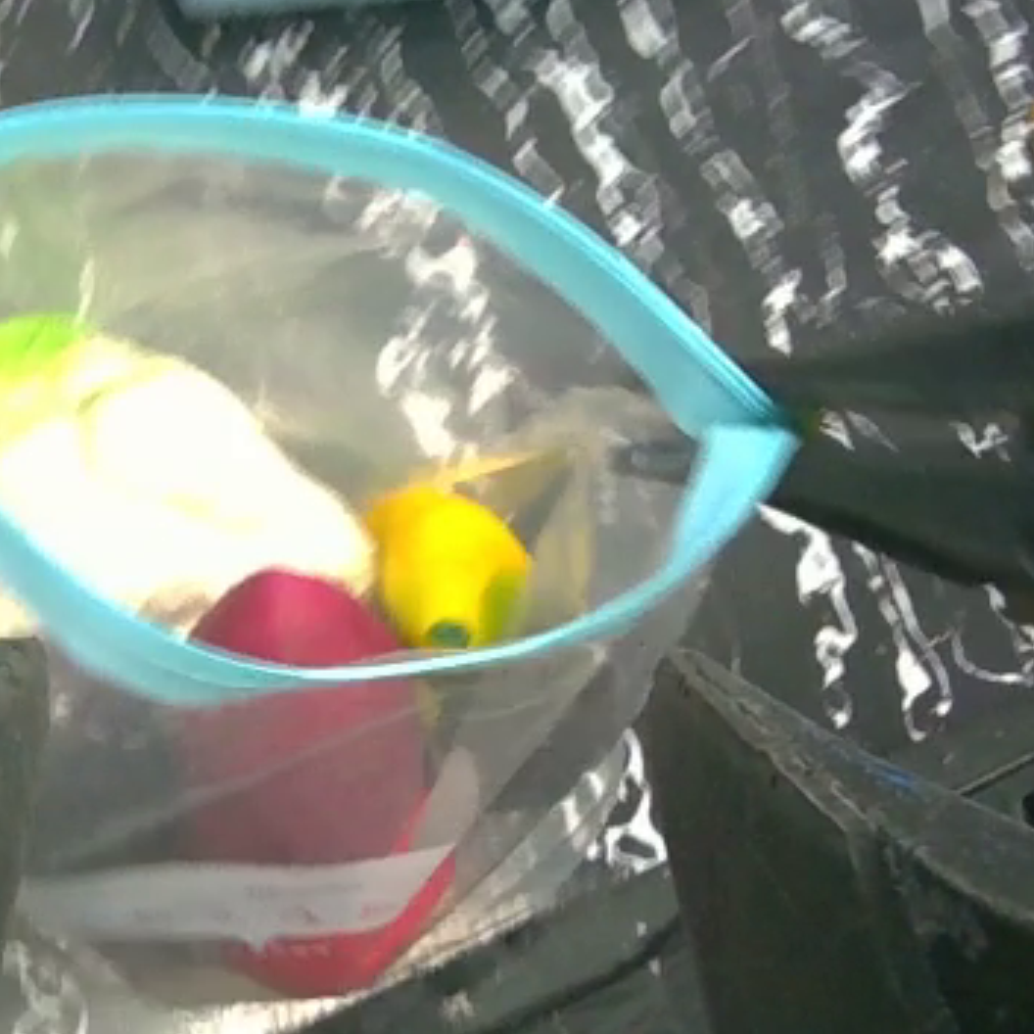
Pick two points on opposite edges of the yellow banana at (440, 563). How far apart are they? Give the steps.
Physical span ≈ 3.2 cm
Edge pixels: (376, 573), (527, 551)
Span in pixels = √((527 - 376)² + (573 - 551)²) = 153 px
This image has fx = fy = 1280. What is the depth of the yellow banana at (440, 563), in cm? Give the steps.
Depth = focal length · physical span / span in pixels = 1280 · 3.2 / 153 = 26.8 cm
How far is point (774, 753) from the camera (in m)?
0.106
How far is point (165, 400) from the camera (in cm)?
27.2
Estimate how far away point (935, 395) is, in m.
0.190
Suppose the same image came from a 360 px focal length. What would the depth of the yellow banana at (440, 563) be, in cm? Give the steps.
Depth = focal length · physical span / span in pixels = 360 · 3.2 / 153 = 7.5 cm
